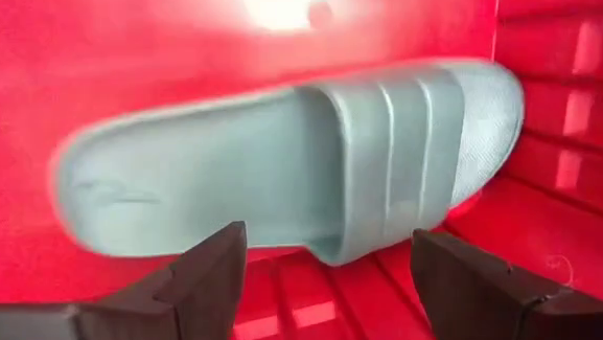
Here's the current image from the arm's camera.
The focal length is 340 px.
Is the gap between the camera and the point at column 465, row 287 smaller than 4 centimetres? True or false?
false
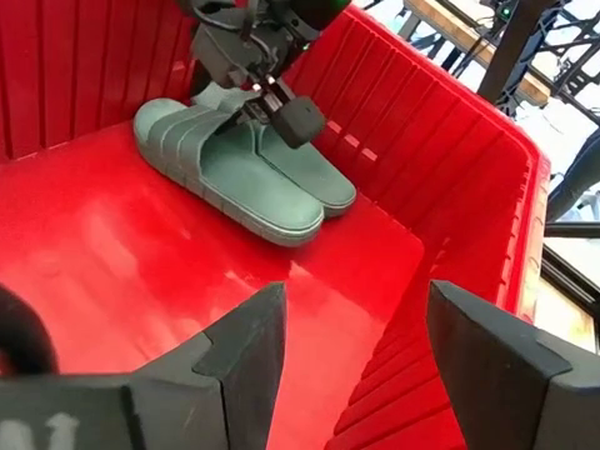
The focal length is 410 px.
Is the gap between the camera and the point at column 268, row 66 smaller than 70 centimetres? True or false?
true
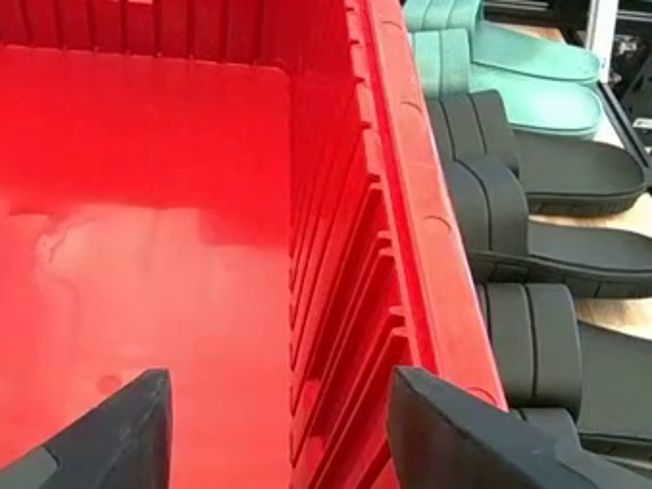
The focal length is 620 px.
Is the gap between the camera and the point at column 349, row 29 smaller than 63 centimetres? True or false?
true
